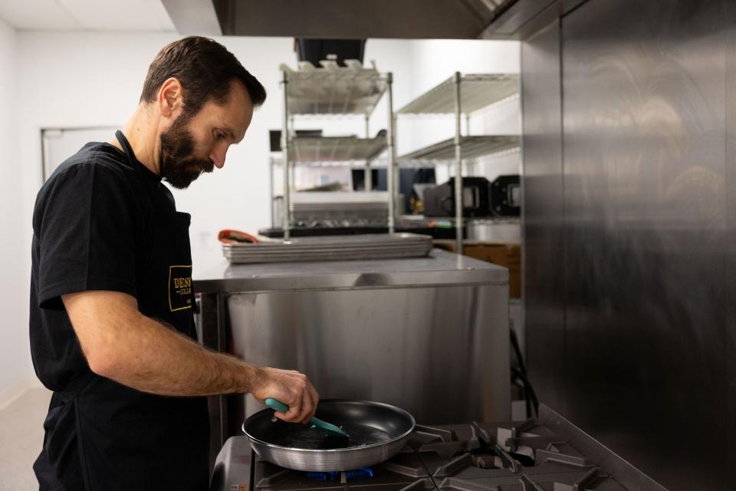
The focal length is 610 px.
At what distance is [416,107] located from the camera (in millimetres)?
2953

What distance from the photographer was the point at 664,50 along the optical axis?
3.43ft

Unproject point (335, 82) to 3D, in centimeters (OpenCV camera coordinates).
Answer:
(-14, -71, 267)

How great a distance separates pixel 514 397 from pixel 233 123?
4.26 ft

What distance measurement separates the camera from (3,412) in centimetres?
412

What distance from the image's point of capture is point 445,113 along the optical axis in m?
3.22

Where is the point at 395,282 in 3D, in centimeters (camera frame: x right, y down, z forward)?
(6, 8, 136)

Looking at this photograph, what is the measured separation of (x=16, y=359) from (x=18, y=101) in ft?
6.68

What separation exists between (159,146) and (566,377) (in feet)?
3.42

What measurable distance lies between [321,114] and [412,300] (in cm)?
220

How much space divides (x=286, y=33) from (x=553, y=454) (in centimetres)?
95

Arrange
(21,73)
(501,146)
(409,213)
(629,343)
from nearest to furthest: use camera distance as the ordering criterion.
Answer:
(629,343) < (501,146) < (409,213) < (21,73)

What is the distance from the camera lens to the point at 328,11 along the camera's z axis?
1173 millimetres

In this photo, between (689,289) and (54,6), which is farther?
(54,6)

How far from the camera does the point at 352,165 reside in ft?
12.1

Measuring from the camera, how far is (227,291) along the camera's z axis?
4.32 ft

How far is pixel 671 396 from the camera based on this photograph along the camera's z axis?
1045mm

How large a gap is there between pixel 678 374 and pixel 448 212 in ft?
5.05

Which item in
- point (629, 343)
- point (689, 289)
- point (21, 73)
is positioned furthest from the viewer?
point (21, 73)

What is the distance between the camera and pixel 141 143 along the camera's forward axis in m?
1.00

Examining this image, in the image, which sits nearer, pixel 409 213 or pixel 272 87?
pixel 409 213

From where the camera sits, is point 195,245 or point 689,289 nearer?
point 689,289

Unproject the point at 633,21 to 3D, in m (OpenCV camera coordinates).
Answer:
(0.50, -0.42, 1.14)
